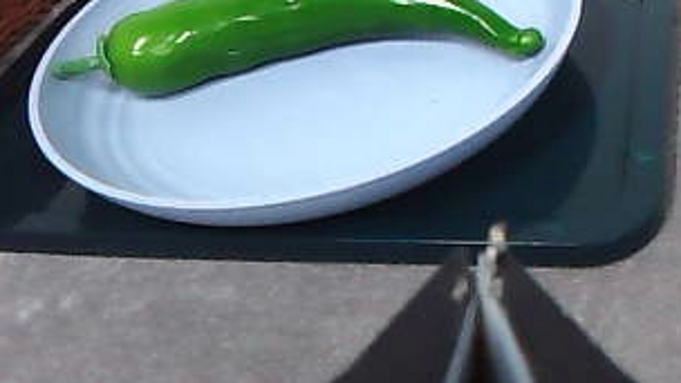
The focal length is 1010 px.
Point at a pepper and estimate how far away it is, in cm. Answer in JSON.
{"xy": [164, 50], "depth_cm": 36.2}
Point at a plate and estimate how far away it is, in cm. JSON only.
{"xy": [330, 131], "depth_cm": 34.9}
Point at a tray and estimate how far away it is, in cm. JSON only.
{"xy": [579, 175], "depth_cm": 31.7}
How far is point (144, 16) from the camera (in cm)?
36.9
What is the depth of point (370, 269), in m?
0.299
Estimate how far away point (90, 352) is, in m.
0.287
